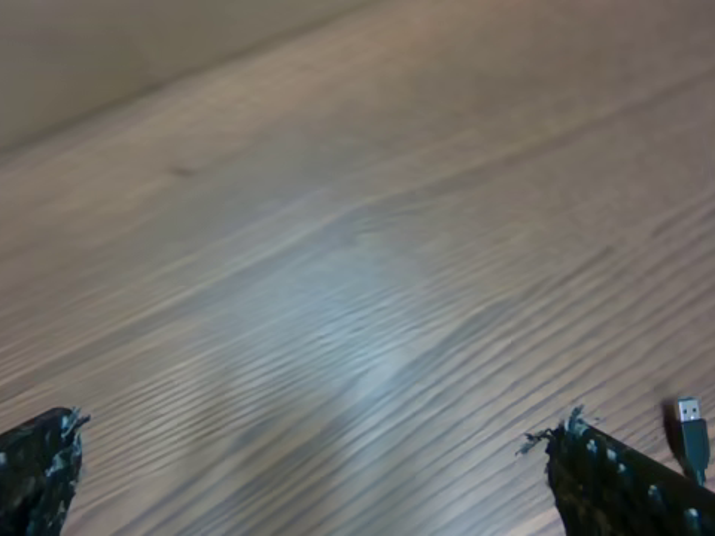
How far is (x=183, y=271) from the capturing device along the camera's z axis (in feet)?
1.05

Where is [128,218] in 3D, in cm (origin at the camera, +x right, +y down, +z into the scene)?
(-16.1, -3.5, 33.0)

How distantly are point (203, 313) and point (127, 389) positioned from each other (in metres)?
0.07

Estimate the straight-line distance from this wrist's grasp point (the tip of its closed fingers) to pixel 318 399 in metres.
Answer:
0.21

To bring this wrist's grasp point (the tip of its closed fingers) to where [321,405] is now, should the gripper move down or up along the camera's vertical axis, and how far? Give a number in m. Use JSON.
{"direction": "down", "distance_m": 0.052}

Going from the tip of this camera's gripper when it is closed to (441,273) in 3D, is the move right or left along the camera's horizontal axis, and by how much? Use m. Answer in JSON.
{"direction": "right", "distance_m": 0.065}

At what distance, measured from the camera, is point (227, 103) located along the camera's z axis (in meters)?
0.36

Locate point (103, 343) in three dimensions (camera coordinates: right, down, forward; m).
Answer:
(-0.166, 0.049, 0.303)

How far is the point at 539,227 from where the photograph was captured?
350 millimetres

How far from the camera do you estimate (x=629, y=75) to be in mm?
395

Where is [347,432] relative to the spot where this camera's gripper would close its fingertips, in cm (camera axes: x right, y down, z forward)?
(0.2, 6.8, 20.5)

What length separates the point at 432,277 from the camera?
333 mm

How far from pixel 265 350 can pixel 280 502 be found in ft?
0.30

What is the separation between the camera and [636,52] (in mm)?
402

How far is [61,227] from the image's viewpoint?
0.32 metres

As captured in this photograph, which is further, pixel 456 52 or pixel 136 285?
pixel 456 52

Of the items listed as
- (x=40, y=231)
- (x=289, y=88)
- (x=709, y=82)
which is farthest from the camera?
(x=709, y=82)

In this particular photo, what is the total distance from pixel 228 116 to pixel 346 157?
0.10 metres

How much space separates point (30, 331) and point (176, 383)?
0.345 ft

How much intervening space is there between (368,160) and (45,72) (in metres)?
0.23

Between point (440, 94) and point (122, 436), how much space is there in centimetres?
32.9

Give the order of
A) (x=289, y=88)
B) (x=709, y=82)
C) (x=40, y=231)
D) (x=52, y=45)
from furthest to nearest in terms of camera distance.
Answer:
1. (x=709, y=82)
2. (x=289, y=88)
3. (x=40, y=231)
4. (x=52, y=45)

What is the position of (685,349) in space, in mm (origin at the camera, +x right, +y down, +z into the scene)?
(215, 53, 332)

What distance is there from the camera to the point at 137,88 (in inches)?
13.82

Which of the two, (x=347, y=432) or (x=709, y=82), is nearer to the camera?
(x=347, y=432)

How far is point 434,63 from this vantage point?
0.39 metres

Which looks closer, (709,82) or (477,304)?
(477,304)
